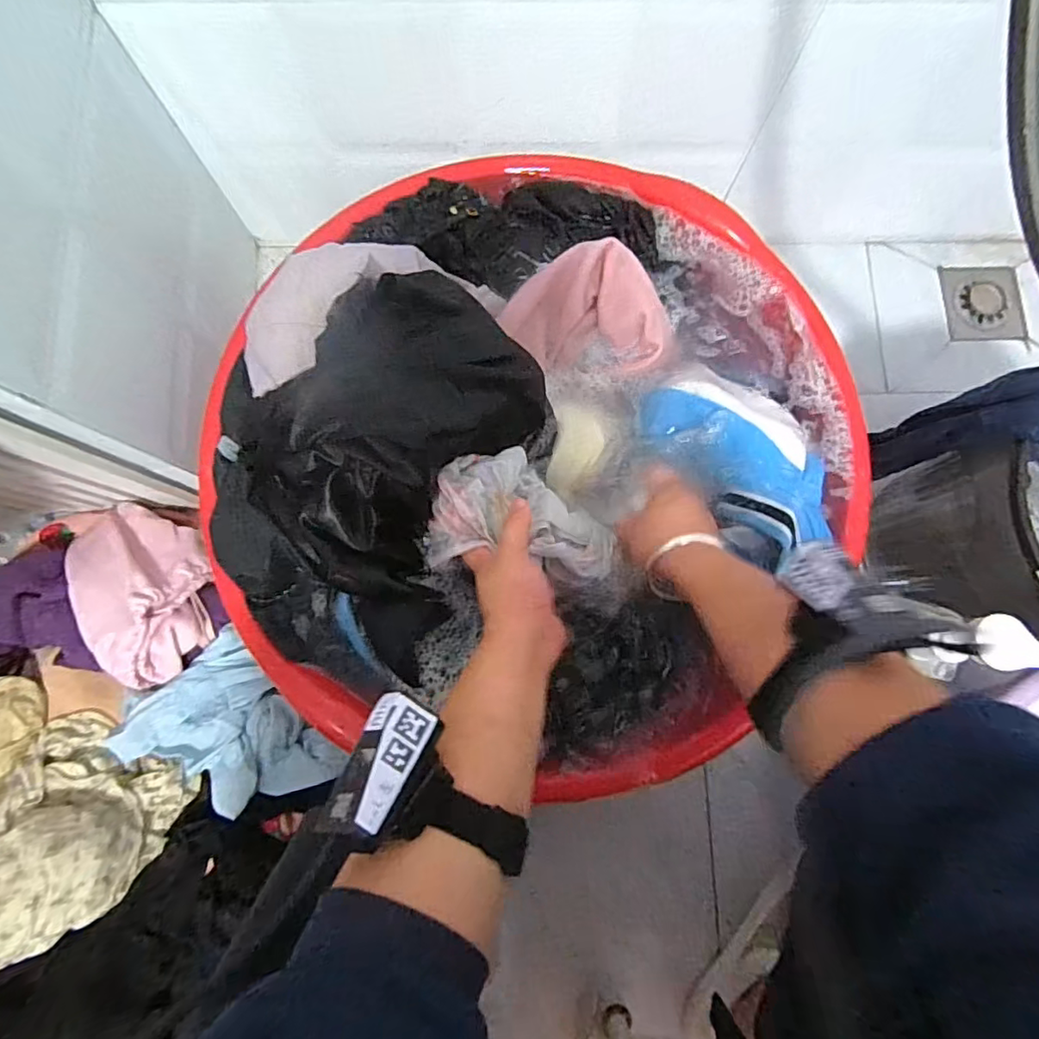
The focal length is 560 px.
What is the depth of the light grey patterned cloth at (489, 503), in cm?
45.8
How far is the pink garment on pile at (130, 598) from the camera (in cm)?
54.0
